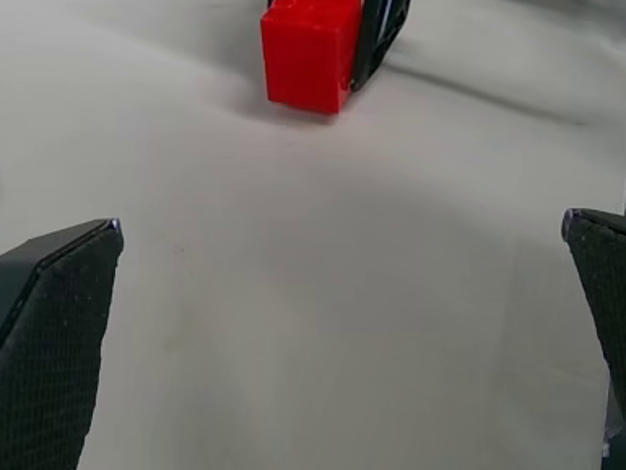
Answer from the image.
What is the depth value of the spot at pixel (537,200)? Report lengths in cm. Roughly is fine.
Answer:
It's about 23 centimetres away.
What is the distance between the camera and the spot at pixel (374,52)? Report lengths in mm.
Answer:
Looks like 256 millimetres.
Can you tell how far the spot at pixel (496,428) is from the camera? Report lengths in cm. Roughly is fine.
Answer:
The camera is 17 centimetres from the spot at pixel (496,428).
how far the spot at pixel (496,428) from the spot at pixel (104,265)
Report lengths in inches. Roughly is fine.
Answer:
Approximately 5 inches.
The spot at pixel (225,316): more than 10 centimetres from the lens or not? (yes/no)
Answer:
Yes
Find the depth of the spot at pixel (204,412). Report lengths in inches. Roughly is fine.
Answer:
7 inches or so.
